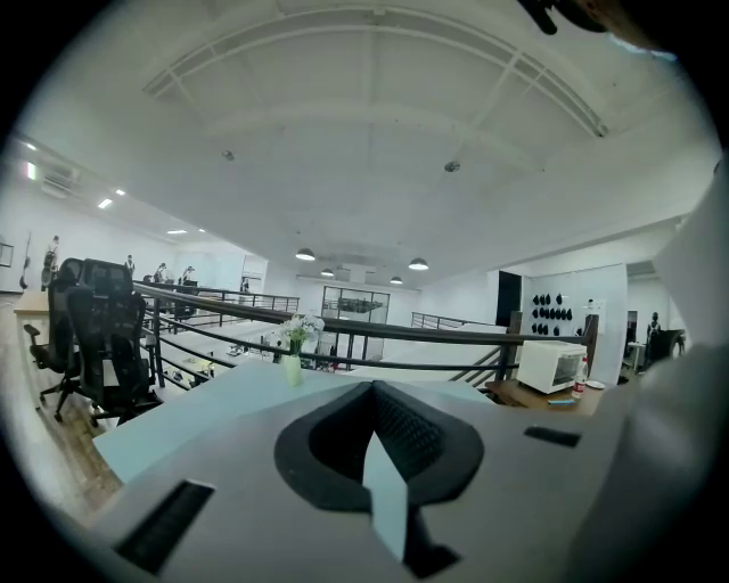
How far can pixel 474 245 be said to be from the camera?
10.913 ft

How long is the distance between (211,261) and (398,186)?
22.001ft

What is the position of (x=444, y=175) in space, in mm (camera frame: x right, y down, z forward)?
(1323, -1976, 2414)

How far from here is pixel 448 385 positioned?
80.9 centimetres

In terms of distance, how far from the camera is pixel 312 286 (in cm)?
723.2

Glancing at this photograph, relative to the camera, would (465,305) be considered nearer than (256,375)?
No

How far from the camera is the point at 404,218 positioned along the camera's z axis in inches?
148.55

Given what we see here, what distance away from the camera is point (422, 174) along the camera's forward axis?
8.231 feet

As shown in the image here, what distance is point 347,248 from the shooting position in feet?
18.729

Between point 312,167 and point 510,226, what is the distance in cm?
361.0

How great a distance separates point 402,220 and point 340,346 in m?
5.921

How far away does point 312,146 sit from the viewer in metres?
2.145

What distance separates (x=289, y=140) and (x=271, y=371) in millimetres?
3110

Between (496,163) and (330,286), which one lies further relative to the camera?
(330,286)

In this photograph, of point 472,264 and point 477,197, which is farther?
point 472,264

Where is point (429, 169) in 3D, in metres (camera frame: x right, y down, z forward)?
(1.043, -2.028, 2.352)

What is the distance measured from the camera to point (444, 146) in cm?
188.1

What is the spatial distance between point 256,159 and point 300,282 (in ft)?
17.486

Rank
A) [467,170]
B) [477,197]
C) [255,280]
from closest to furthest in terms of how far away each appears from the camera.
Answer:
[467,170] < [477,197] < [255,280]

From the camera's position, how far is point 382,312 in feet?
24.975

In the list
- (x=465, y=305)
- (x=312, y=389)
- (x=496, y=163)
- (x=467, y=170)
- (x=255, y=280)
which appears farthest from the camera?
(x=255, y=280)

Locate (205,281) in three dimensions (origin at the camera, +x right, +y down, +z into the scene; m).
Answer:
(-5.848, -0.420, 4.941)

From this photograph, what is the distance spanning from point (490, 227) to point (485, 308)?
180.4cm
